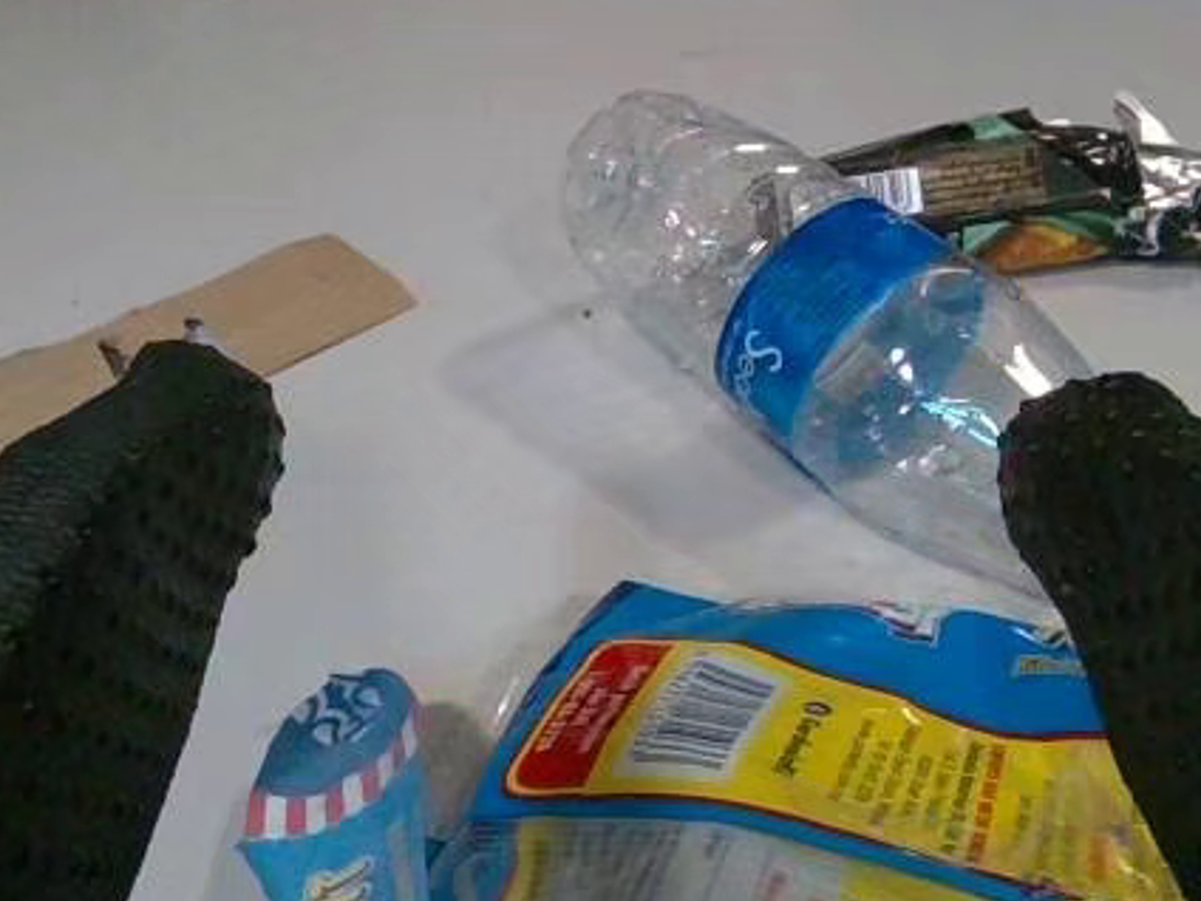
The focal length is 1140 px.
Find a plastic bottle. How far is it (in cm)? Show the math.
Pixel: (879, 352)
Endpoints: (765, 430), (902, 215)
Size in pixels = √((902 - 765)² + (430 - 215)²) = 255 px
Real size ≈ 4.7 cm
Depth = focal length × real size / size in pixels = 1140 × 4.7 / 255 = 21.0 cm
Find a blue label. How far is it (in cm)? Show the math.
Pixel: (845, 259)
Endpoints: (737, 397), (892, 214)
Size in pixels = √((892 - 737)² + (397 - 214)²) = 240 px
Real size ≈ 4.5 cm
Depth = focal length × real size / size in pixels = 1140 × 4.5 / 240 = 21.4 cm
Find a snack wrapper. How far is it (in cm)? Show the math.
Pixel: (1029, 194)
Endpoints: (1061, 122), (1071, 263)
Size in pixels = √((1071 - 1061)² + (263 - 122)²) = 141 px
Real size ≈ 3.4 cm
Depth = focal length × real size / size in pixels = 1140 × 3.4 / 141 = 27.5 cm
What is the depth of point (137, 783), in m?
0.074
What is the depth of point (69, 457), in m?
0.074
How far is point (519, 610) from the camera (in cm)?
20.9
